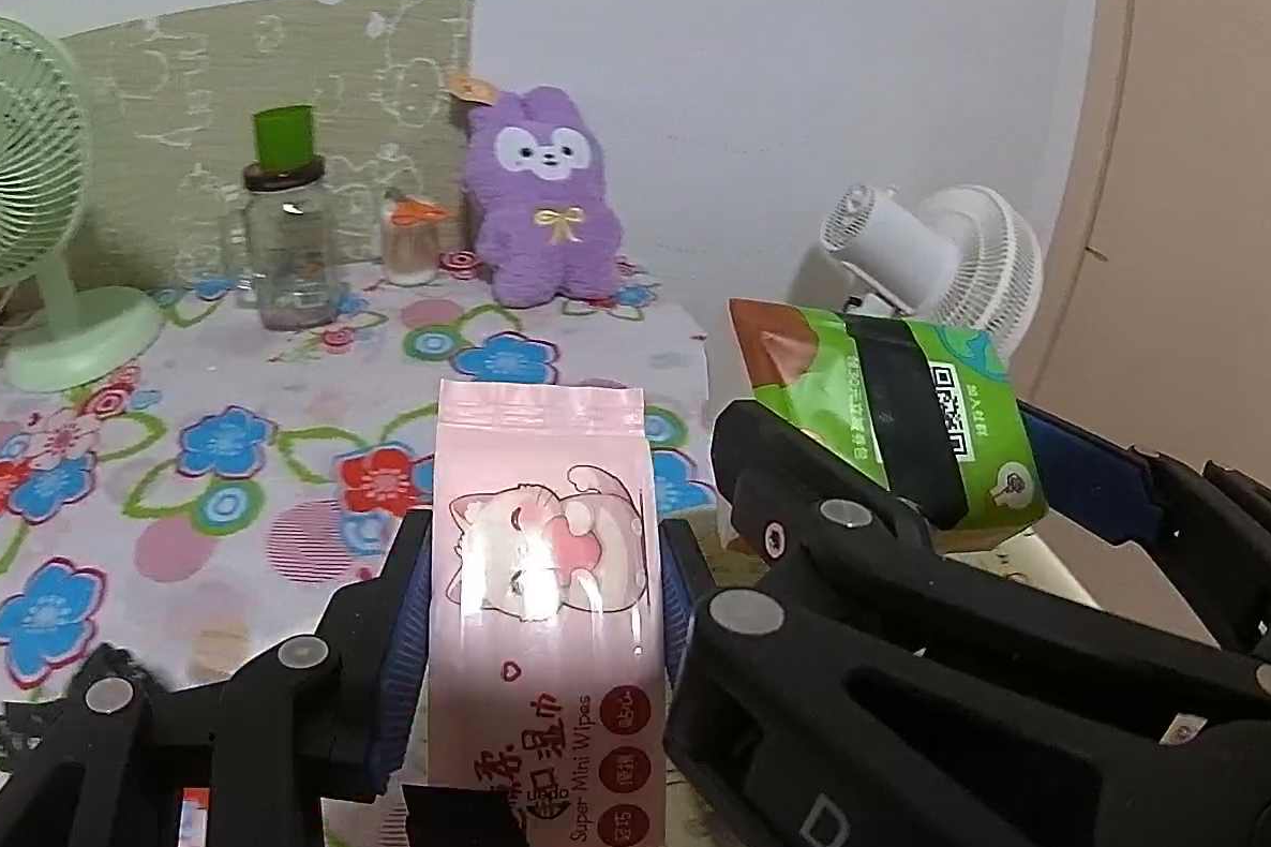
If objects are stored in an array ordered by image column, with index 0 at the left, which gets the last index: the green cap at pixel x=281, y=131 or the pink-printed tissue packet at pixel x=543, y=620?
Answer: The pink-printed tissue packet.
To move the view from the green cap at pixel x=281, y=131 over to the purple plush rabbit, should the frame pan right or left?
Answer: Right.
If a grayscale depth render shows close things white and distant things black, which would be whiter, the purple plush rabbit or the pink-printed tissue packet at pixel x=543, y=620?
Answer: The pink-printed tissue packet.
To get the purple plush rabbit sharp after focusing on the pink-printed tissue packet at pixel x=543, y=620, would the focus have to move closer in?
Answer: No.
